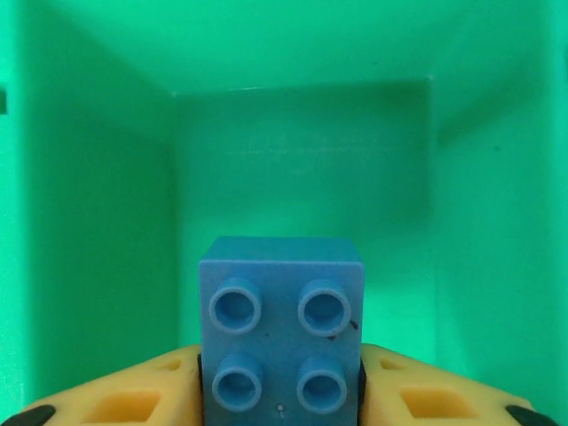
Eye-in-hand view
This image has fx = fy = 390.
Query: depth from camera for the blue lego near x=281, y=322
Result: It's about 74 mm away.
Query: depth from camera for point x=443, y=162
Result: It's about 133 mm away.
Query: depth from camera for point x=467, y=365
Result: It's about 111 mm away.
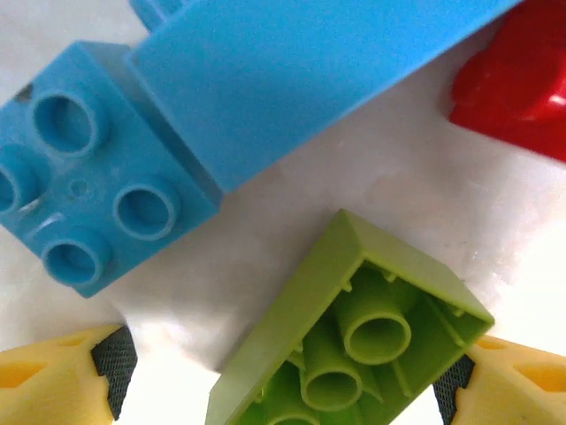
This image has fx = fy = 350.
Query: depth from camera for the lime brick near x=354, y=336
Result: It's about 74 mm away.
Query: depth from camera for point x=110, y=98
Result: It's about 51 mm away.
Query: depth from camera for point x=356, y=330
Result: It's about 75 mm away.
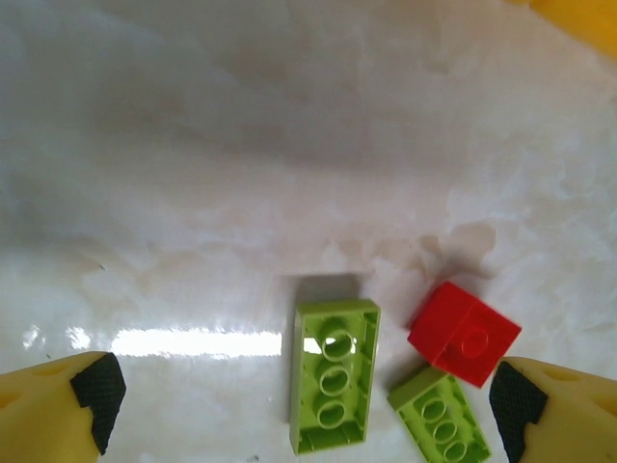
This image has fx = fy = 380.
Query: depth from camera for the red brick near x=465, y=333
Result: It's about 152 mm away.
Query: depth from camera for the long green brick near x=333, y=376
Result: It's about 156 mm away.
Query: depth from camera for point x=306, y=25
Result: It's about 125 mm away.
